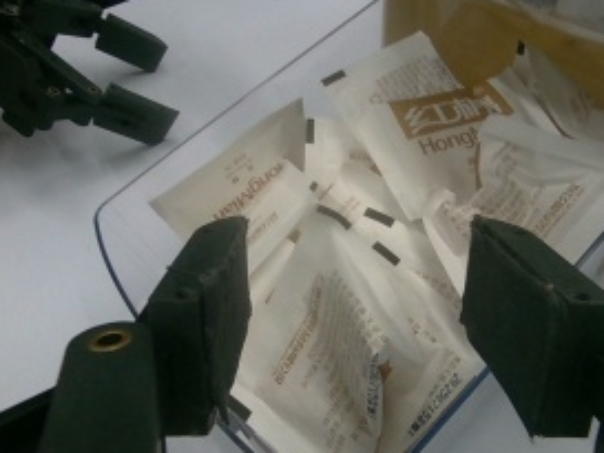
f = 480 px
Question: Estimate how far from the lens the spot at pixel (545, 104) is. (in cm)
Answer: ~17.0 centimetres

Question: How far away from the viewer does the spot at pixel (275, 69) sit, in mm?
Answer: ~316 millimetres

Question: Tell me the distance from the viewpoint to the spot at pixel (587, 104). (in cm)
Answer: ~16.5 centimetres

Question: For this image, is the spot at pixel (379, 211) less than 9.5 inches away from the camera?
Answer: Yes

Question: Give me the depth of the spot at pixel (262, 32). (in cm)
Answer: ~34.7 centimetres

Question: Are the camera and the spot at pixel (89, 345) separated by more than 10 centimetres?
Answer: No

